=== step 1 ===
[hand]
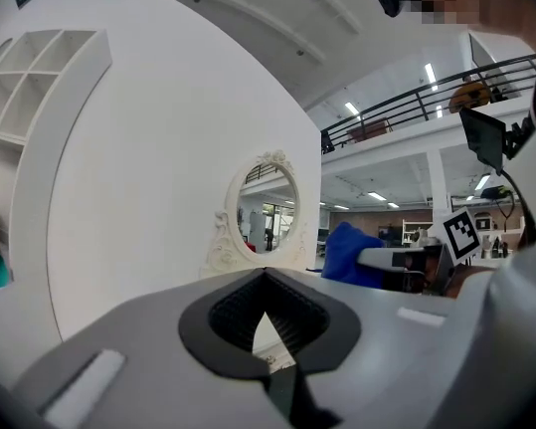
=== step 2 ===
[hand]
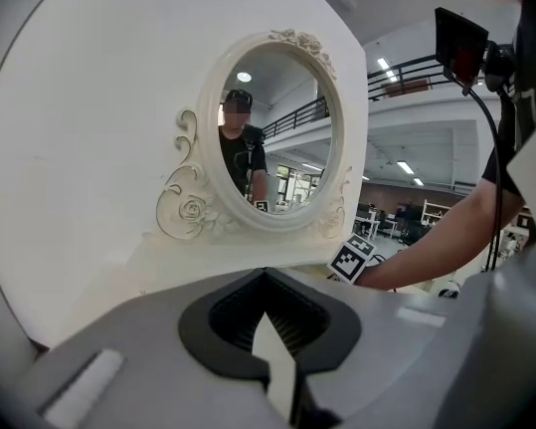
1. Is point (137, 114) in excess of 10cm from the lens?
yes
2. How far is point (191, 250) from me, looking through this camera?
approximately 34.5cm
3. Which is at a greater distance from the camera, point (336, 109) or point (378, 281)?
point (336, 109)
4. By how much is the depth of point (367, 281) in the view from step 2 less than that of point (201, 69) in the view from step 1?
39.3cm
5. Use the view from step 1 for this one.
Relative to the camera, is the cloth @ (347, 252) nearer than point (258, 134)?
yes
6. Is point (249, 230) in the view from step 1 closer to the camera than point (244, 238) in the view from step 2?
no
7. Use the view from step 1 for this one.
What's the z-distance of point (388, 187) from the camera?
approximately 386.1cm
